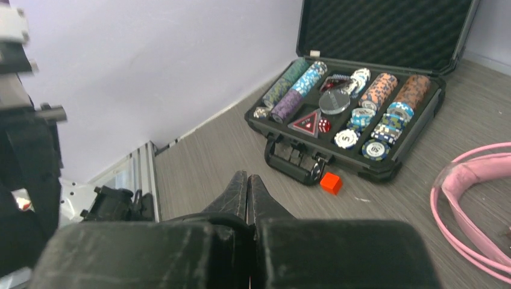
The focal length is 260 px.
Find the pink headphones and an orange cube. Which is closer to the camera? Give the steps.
Pink headphones: at (487, 168), depth ≈ 33.6 cm
Orange cube: at (331, 183), depth ≈ 43.6 cm
Comparison: 33.6 < 43.6
Closer to the camera: pink headphones
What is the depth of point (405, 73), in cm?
46.6
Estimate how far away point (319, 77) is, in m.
0.56
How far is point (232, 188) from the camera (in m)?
0.12
